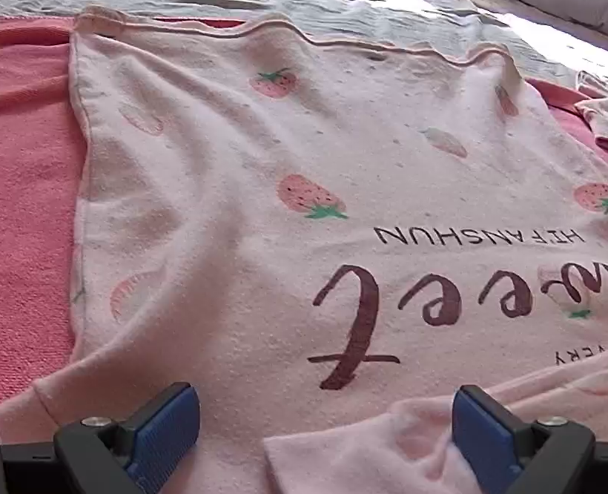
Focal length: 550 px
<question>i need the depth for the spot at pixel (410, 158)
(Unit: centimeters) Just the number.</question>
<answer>30.9</answer>
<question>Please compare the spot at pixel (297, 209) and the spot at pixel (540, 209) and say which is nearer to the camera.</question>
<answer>spot at pixel (297, 209)</answer>
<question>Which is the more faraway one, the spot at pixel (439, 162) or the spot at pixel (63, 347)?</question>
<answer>spot at pixel (439, 162)</answer>
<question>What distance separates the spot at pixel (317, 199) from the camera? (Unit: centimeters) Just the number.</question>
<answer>25.6</answer>
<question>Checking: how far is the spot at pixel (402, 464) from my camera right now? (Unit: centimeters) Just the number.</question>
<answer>14.3</answer>
